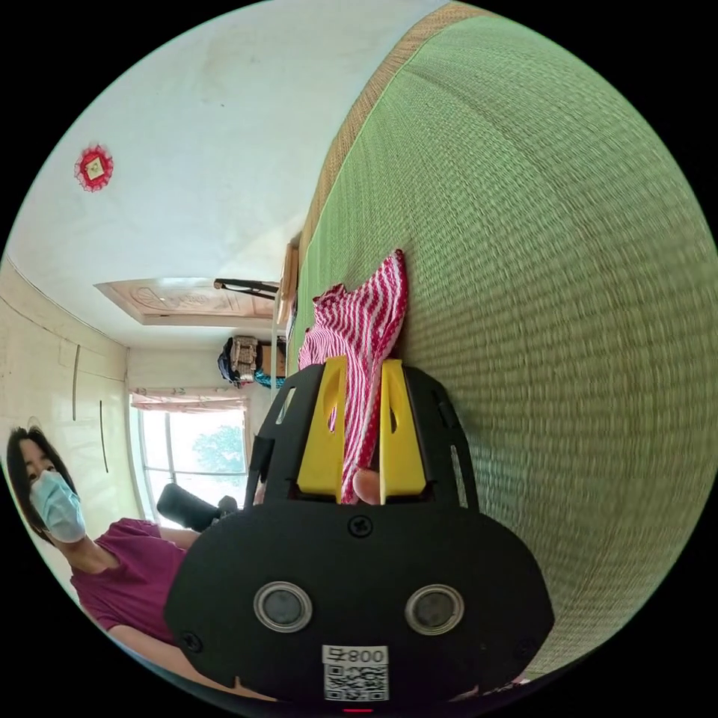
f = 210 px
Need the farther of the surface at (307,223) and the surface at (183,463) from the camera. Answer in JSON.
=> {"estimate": "surface at (183,463)"}
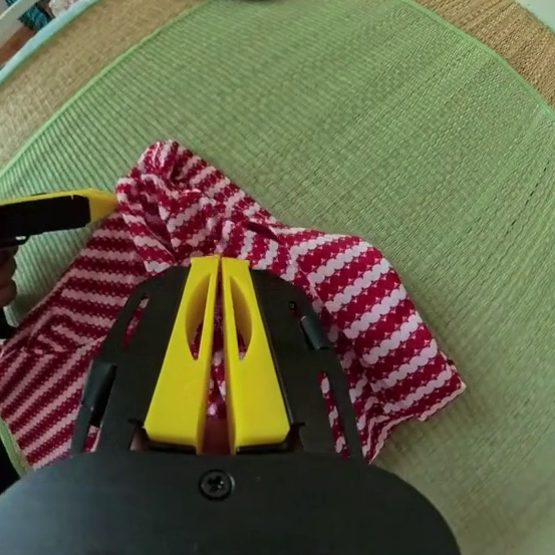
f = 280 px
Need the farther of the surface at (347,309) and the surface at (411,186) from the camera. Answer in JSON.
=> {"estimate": "surface at (411,186)"}
